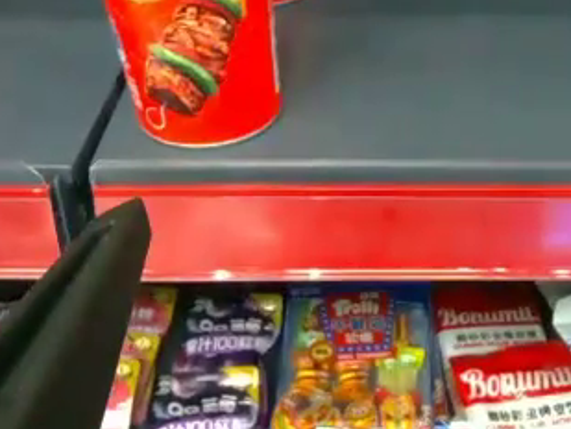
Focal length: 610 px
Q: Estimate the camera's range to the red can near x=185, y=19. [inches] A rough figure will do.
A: 9 inches
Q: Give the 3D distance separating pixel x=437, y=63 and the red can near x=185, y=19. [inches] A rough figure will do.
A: 5 inches
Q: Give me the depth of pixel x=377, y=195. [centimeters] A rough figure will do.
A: 24 centimeters
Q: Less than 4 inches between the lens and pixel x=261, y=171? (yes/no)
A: No
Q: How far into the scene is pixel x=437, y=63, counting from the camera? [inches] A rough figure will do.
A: 12 inches
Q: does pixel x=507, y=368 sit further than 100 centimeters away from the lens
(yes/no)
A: No
